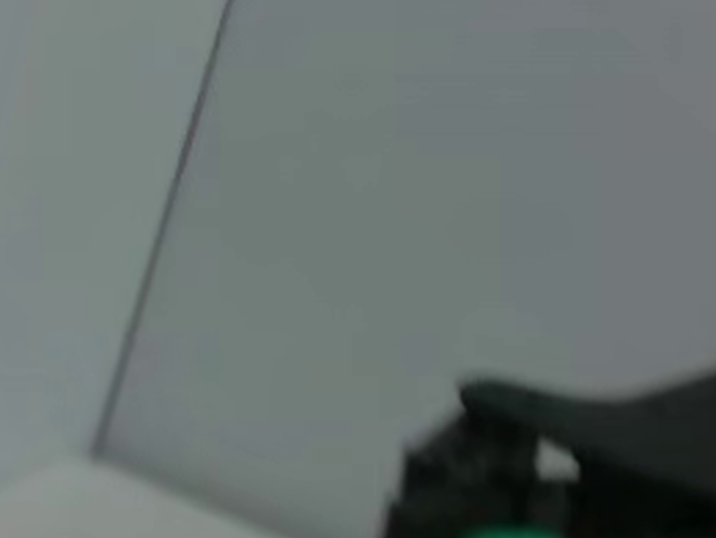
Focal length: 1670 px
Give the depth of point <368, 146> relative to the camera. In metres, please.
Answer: About 0.897 metres.
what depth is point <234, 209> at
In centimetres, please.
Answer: About 92.1 centimetres.
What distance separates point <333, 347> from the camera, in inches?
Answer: About 36.0 inches.
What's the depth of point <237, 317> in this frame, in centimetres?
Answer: About 92.7 centimetres.
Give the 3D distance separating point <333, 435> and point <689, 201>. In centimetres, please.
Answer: About 22.6 centimetres.
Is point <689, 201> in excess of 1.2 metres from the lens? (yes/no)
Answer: No.
